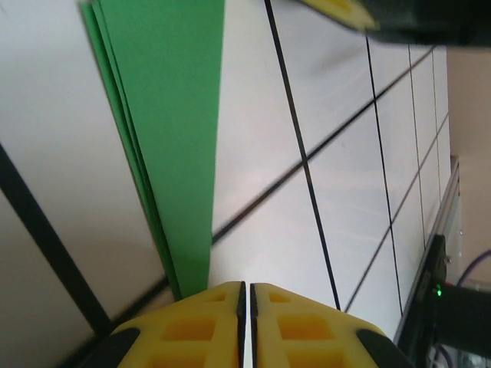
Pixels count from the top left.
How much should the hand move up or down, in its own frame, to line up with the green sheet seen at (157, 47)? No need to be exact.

Go 0.07 meters up.

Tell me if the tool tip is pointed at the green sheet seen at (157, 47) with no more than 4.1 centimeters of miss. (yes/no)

no

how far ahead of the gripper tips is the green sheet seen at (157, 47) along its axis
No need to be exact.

I'd say 0.02 meters.

